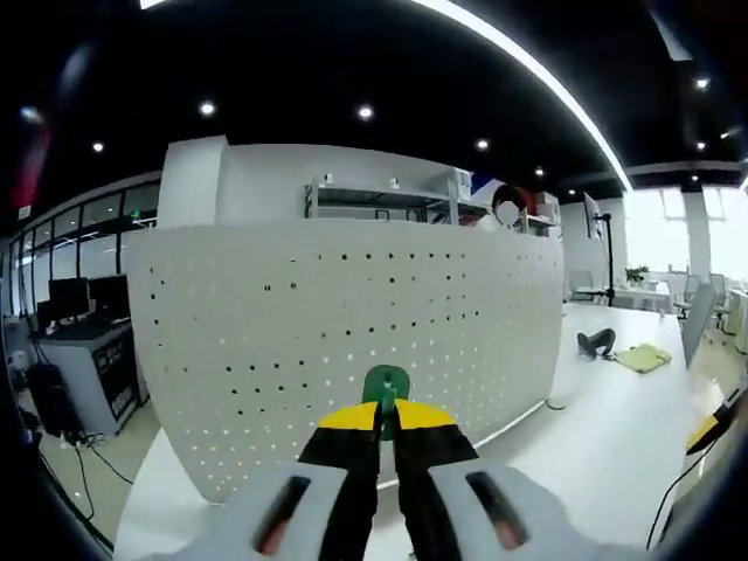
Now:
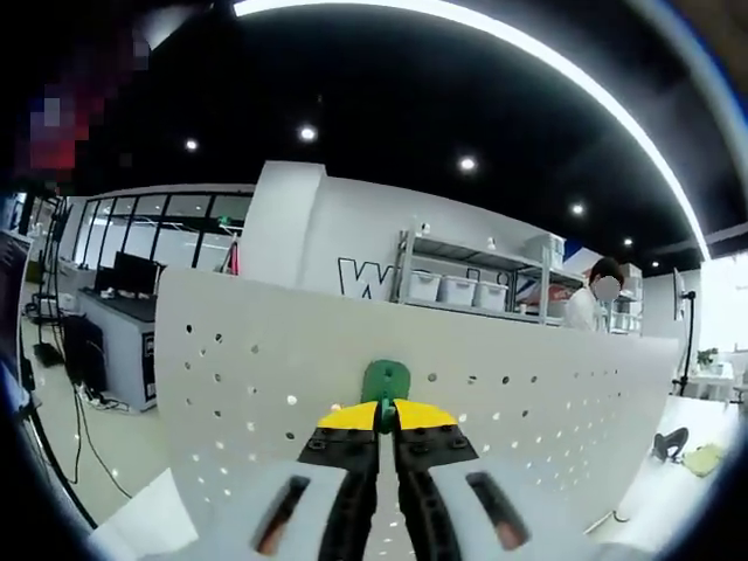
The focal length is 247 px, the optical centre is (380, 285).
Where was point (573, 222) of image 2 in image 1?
[479, 156]
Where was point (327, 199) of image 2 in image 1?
[232, 168]
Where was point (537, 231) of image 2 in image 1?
[442, 168]
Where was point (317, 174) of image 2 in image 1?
[219, 146]
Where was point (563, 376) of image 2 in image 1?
[397, 253]
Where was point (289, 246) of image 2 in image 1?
[201, 222]
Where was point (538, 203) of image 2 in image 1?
[441, 142]
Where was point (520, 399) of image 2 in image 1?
[360, 269]
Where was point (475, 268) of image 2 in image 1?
[383, 209]
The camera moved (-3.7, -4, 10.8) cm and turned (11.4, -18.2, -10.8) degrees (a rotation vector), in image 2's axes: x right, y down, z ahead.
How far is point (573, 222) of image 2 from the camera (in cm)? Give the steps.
Match in image 1: (479, 156)
Lens distortion: too large to triangulate
Depth by eye ≈ 293.6 cm
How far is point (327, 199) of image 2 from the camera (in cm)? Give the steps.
Match in image 1: (232, 168)
Lens distortion: too large to triangulate
Depth by eye ≈ 265.7 cm
